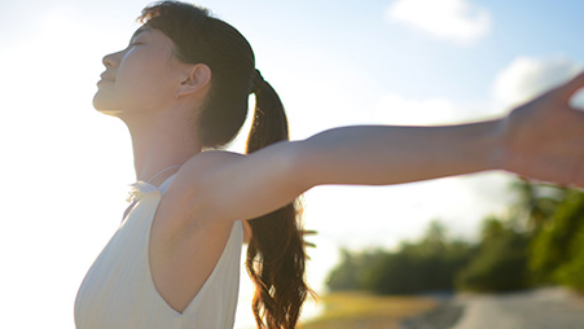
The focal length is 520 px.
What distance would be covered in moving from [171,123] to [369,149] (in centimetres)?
86

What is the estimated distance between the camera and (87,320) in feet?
4.75

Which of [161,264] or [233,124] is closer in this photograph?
[161,264]

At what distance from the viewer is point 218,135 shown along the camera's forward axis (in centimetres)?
181

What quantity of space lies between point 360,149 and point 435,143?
15cm

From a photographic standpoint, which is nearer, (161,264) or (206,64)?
(161,264)

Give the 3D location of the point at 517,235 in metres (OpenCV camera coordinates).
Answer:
(20.03, 6.29, 45.40)

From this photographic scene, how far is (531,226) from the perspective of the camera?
44784 mm

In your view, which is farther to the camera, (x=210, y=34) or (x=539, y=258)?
(x=539, y=258)

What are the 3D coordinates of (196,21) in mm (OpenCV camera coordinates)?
(-326, -489, 1800)

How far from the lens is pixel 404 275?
61.1 m

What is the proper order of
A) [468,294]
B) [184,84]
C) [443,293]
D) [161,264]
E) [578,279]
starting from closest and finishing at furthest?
[161,264] → [184,84] → [578,279] → [468,294] → [443,293]

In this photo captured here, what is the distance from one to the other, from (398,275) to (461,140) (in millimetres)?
62869

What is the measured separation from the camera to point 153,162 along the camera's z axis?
1667mm

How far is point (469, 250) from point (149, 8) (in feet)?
208

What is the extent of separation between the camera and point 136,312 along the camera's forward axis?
1417 millimetres

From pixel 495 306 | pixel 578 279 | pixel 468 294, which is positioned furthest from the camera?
pixel 468 294

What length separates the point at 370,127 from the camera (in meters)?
1.07

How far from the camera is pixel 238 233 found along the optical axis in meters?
1.53

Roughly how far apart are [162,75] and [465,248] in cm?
6774

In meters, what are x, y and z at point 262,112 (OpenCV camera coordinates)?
(-0.11, -0.20, 2.02)

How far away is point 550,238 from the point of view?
27385 mm

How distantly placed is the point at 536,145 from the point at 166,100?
3.76ft
